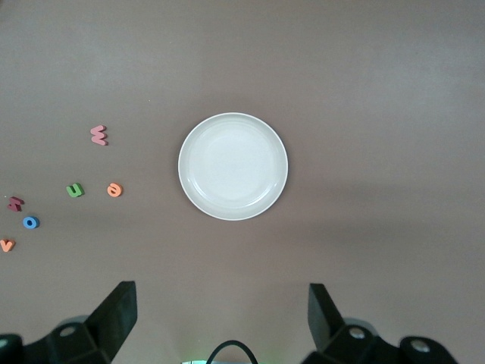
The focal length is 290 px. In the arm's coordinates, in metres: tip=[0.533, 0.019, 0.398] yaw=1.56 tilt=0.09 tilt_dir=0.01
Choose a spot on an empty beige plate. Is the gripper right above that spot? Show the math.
Empty beige plate: pixel (233, 166)
Spot straight below the gripper: (235, 171)
Offset right in the picture: about -0.005 m
Offset up in the picture: about 0.009 m
Picture right, in the arm's axes = (cos(yaw), sin(yaw)) = (cos(1.56), sin(1.56)) = (0.011, 1.000)
Picture up, in the arm's axes = (-sin(yaw), cos(yaw)) = (-1.000, 0.011)
Move = offset right * picture right + offset up * picture up = -0.005 * (0.011, 1.000) + 0.009 * (-1.000, 0.011) = (-0.009, -0.005) m
Goal = tip + move = (0.533, 0.019) + (-0.009, -0.005) = (0.524, 0.014) m
Length of the move = sqrt((-0.009)^2 + (-0.005)^2) = 0.010 m
Lined up (within 0.02 m)? 0.010 < 0.02, so yes
